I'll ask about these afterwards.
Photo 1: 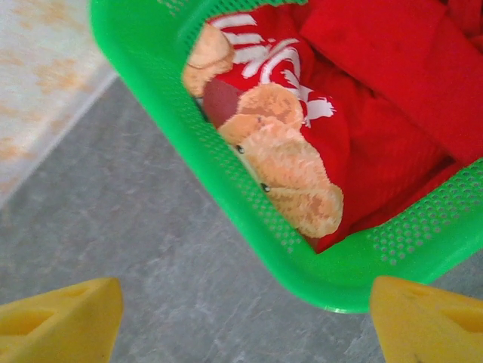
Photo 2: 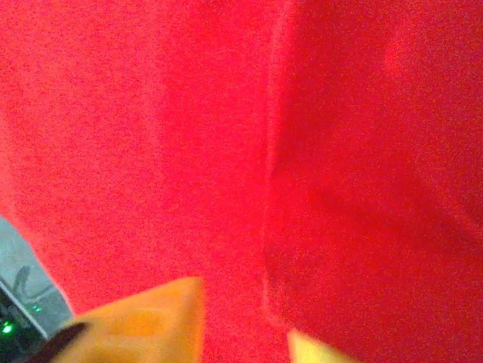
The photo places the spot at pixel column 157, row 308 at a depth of 7.1 centimeters.
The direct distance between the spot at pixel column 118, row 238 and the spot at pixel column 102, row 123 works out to 6.1 centimeters.
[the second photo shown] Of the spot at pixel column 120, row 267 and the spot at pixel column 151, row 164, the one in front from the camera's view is the spot at pixel column 151, row 164.
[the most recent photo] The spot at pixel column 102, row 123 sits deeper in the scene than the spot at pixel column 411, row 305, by 5.8 centimeters.
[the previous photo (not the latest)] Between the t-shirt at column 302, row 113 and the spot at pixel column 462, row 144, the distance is 11.8 centimeters.
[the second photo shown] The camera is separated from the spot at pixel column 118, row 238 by 15.4 centimeters.
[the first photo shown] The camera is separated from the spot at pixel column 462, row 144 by 21.1 centimeters.
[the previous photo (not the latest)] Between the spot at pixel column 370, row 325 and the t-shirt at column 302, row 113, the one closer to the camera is the t-shirt at column 302, row 113.
